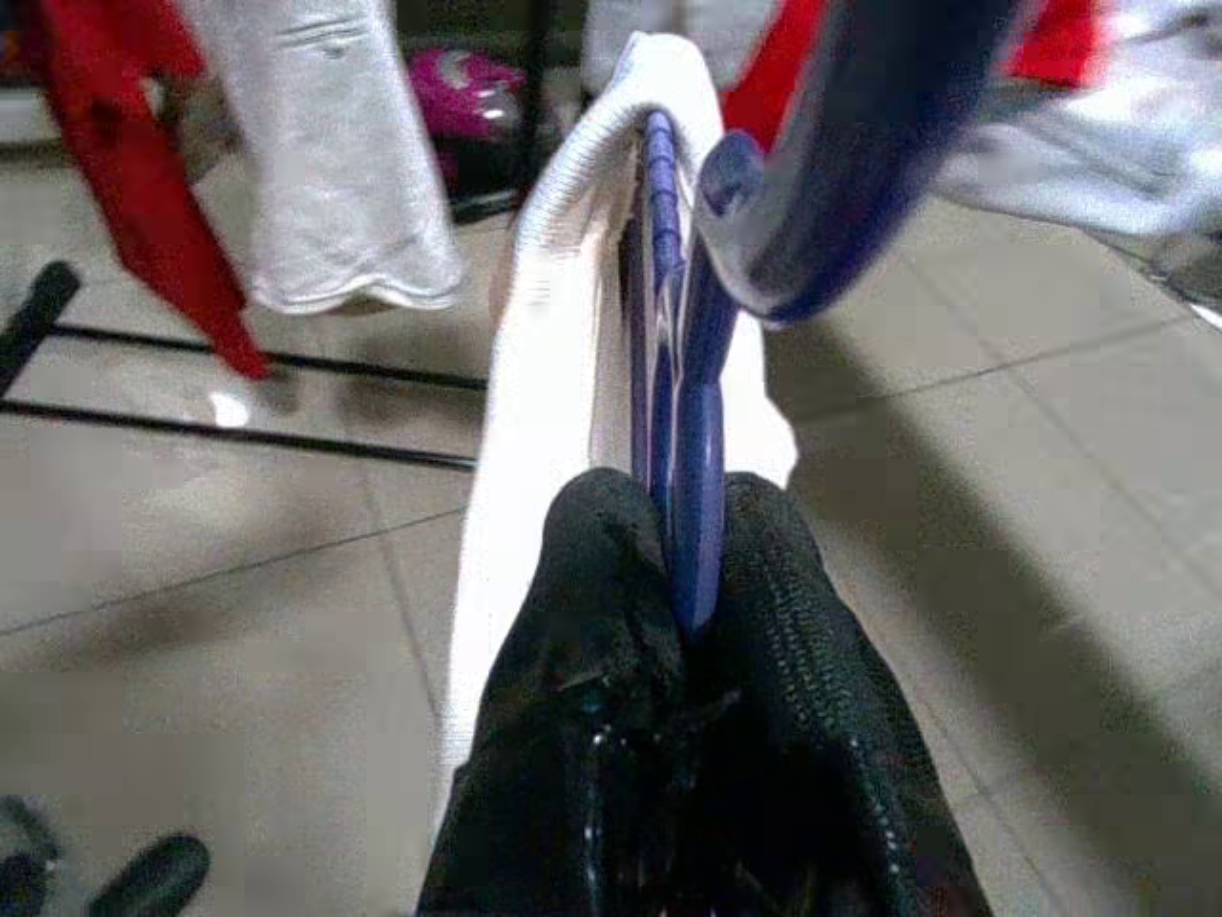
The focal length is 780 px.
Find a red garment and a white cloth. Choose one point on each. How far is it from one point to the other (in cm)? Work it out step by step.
Red garment: pixel (172, 256), depth ~ 75.5 cm
White cloth: pixel (350, 201), depth ~ 62.1 cm
Offset in the image plane ~ 22.0 cm
Depth offset = 75.5 - 62.1 = 13.4 cm
Total distance = sqrt(offset in the image plane**2 + depth offset**2) = sqrt(22.0**2 + 13.4**2) = 25.8 cm
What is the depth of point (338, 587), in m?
0.90
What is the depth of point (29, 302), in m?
1.04
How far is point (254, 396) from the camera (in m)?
1.06
